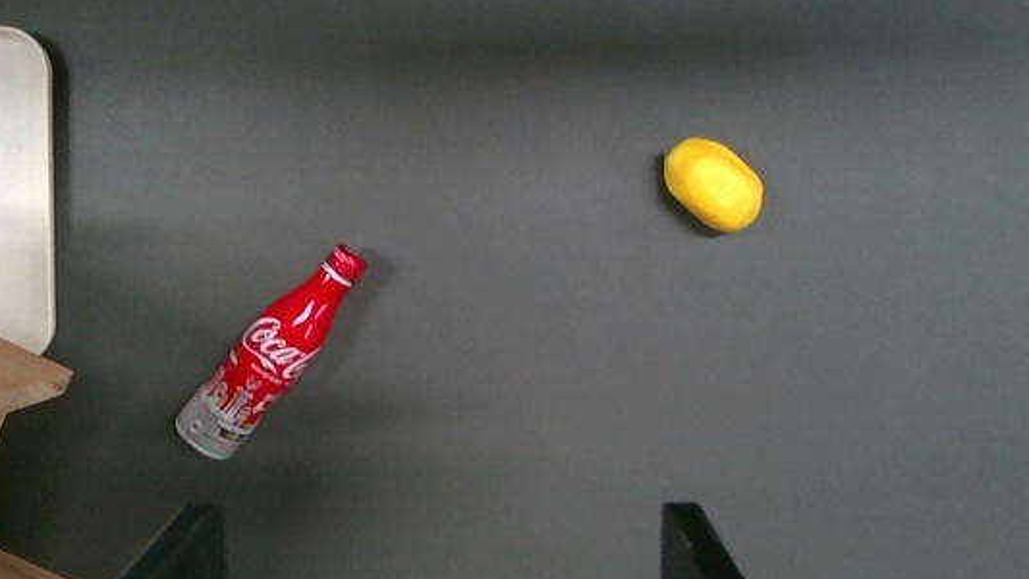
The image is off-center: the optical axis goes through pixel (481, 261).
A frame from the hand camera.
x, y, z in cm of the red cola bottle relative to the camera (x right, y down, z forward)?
[-16.1, 7.2, 55.7]

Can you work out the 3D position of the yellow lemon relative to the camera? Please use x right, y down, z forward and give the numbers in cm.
[17.1, -5.7, 55.1]

